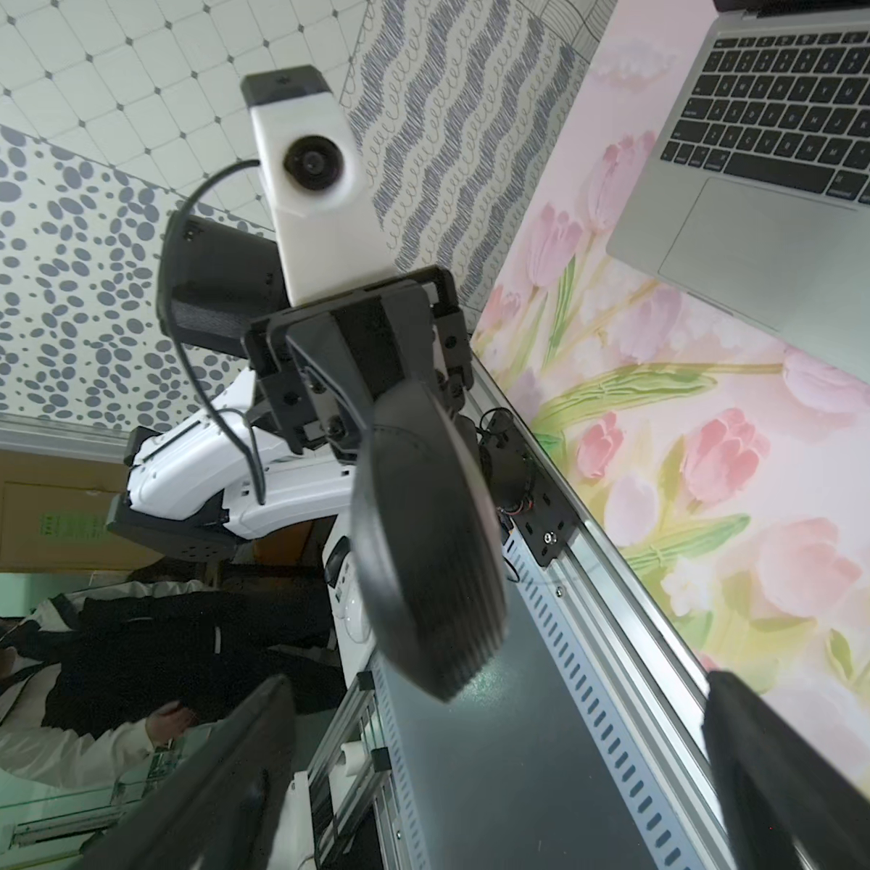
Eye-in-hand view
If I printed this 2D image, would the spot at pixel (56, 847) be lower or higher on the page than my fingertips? lower
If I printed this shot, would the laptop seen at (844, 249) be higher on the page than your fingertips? yes
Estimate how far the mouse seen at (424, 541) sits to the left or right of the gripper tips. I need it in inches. left 0.6 in
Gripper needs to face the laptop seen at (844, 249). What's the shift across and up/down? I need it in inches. right 9.3 in; up 1.6 in
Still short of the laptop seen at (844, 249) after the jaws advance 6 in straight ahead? yes
